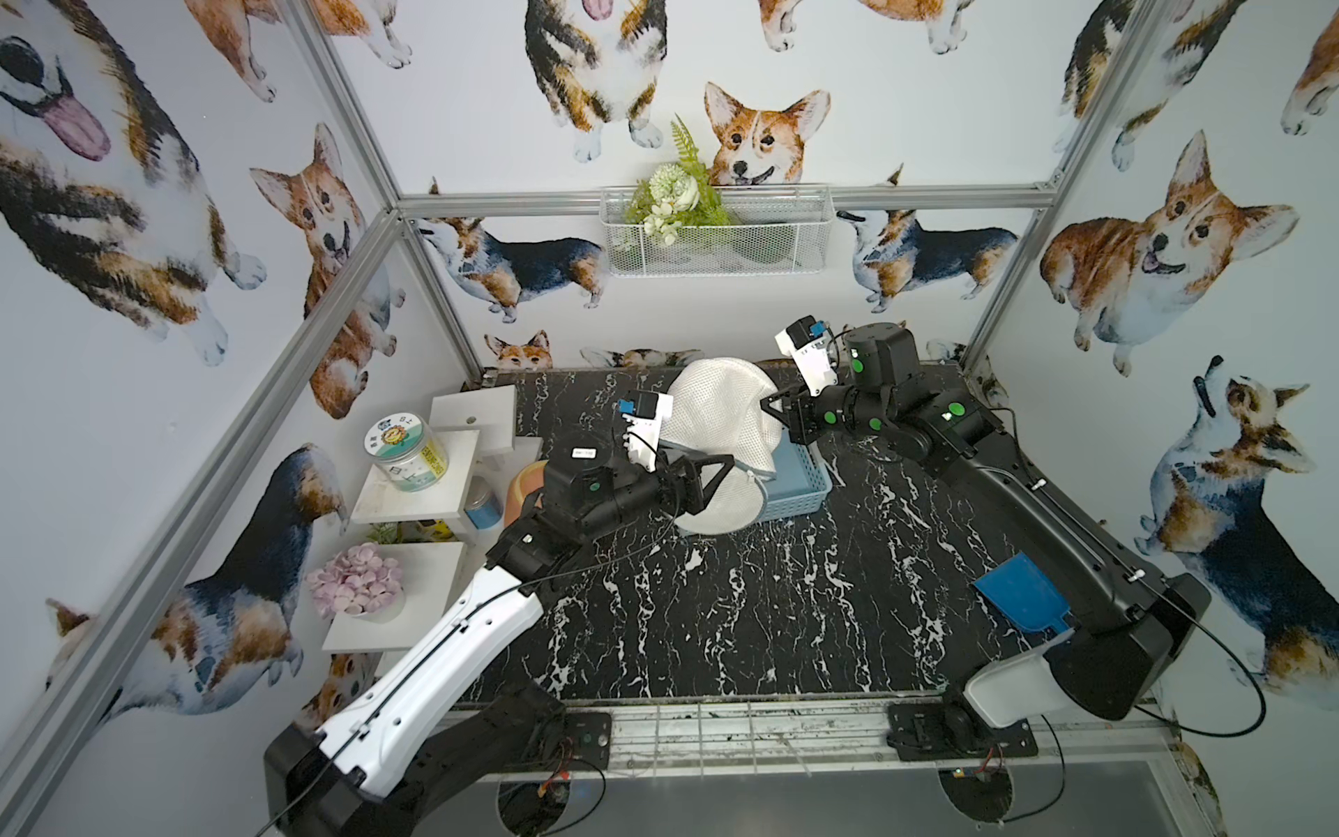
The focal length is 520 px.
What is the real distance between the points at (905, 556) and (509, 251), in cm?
94.6
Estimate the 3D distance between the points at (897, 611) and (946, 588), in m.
0.102
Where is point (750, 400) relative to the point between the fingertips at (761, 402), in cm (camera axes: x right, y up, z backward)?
-1.8, 0.3, 1.4
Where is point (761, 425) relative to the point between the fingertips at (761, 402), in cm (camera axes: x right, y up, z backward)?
0.1, -3.1, -0.8
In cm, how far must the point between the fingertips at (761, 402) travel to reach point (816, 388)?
11.1
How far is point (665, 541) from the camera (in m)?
0.955
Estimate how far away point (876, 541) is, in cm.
95.3
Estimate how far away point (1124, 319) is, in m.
0.842
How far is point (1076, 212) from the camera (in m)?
0.942
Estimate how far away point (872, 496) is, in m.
1.012
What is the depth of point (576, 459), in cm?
51.4
